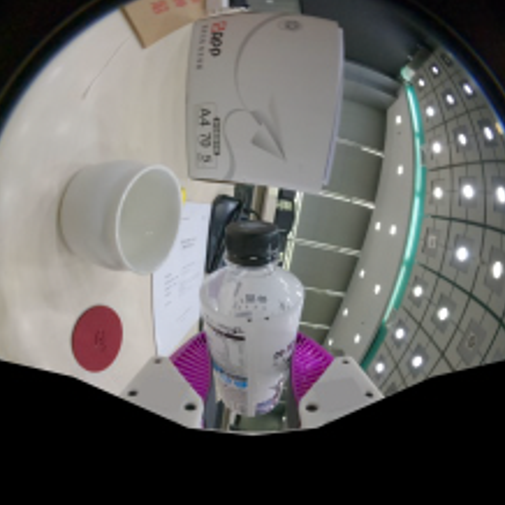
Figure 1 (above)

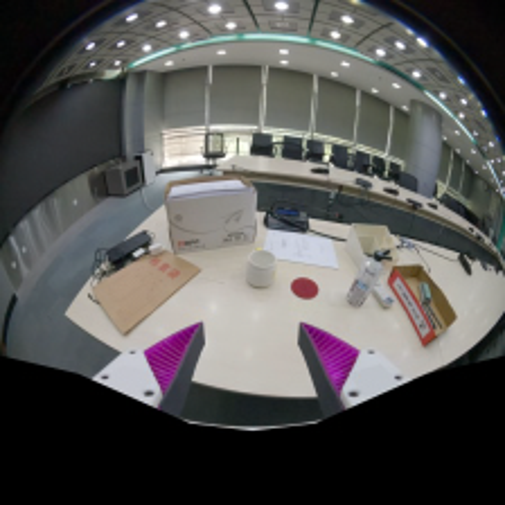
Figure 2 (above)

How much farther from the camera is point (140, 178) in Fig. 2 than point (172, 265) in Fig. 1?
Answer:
310.7 centimeters
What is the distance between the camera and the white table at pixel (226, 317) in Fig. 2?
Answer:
50.6 centimeters
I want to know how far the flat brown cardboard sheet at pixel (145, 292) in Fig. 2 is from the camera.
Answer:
53.7 centimeters
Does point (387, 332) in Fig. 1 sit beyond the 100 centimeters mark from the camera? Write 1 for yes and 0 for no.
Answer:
1
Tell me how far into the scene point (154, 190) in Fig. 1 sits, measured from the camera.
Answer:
15.2 centimeters
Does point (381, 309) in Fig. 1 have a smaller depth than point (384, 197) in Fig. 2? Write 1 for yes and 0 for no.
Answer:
0
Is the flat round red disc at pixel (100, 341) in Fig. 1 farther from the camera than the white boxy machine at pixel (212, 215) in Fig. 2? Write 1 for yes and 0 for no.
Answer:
0
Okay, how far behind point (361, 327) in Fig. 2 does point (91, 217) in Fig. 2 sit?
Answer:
214.0 centimeters
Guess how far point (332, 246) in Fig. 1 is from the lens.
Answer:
501.3 centimeters
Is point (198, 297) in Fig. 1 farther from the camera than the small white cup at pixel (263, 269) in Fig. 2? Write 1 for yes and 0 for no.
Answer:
0
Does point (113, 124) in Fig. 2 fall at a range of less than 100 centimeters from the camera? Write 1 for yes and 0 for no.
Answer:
0
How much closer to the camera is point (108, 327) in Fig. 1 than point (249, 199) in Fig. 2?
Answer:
48.2 centimeters
